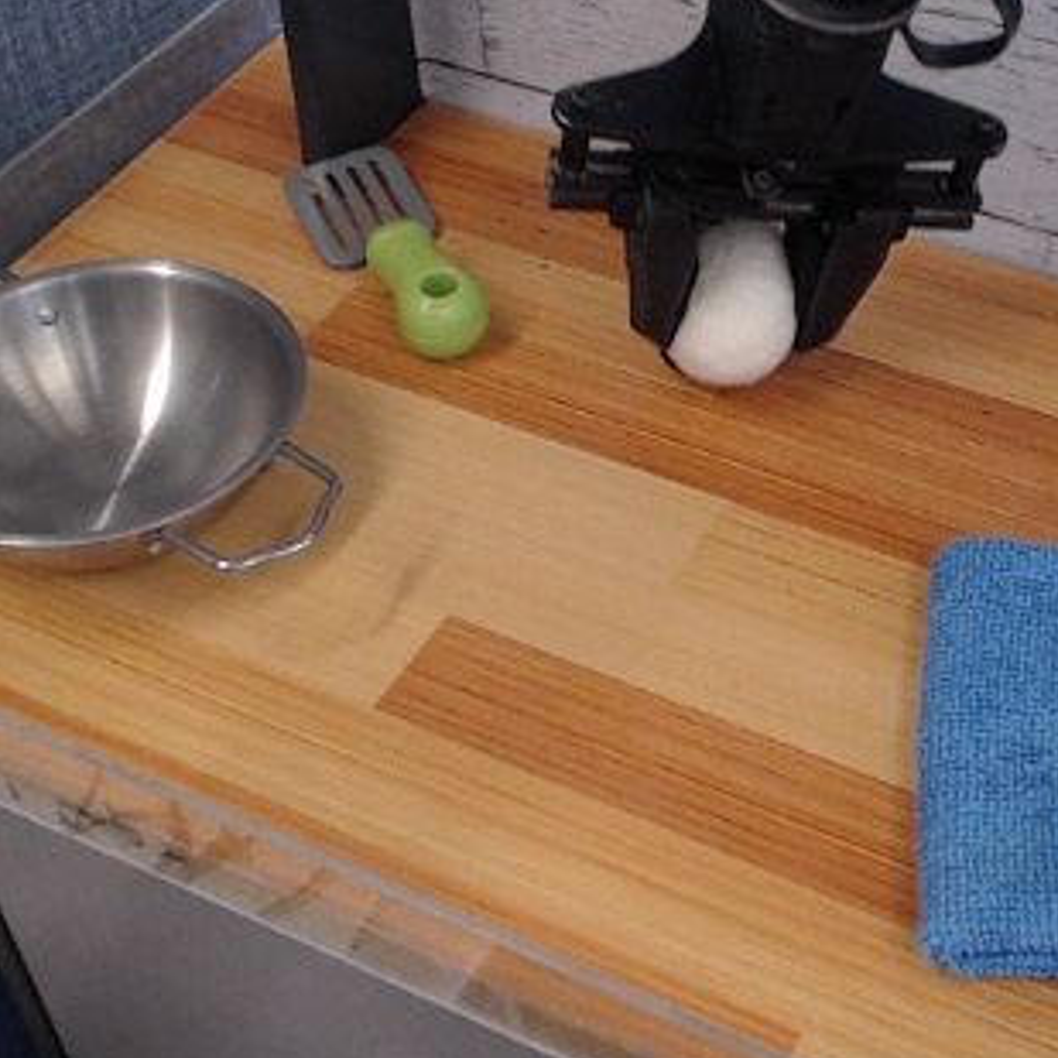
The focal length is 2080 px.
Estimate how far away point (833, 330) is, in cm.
50.2
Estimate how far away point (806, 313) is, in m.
0.50
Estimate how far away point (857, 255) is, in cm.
47.8
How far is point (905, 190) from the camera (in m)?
0.47
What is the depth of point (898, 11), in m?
0.42
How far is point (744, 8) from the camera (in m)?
0.44
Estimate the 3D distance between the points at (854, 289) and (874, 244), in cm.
1.6
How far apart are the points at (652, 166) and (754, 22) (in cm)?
4.5
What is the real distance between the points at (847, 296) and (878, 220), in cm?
2.6
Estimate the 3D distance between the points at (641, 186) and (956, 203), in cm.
7.4
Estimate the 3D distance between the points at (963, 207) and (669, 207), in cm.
7.2
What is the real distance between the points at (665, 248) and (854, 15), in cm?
7.8
